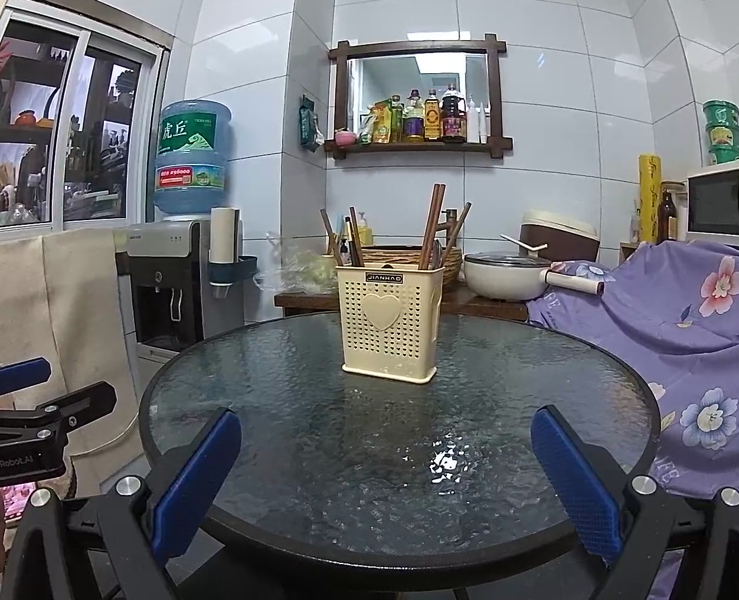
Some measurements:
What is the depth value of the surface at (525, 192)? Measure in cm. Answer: Around 132cm.
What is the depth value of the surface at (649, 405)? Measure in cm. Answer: Around 36cm.
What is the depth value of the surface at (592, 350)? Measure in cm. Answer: Around 60cm.
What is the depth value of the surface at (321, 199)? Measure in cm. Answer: Around 150cm.
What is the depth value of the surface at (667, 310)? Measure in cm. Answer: Around 72cm.
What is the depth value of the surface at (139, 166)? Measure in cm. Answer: Around 109cm.
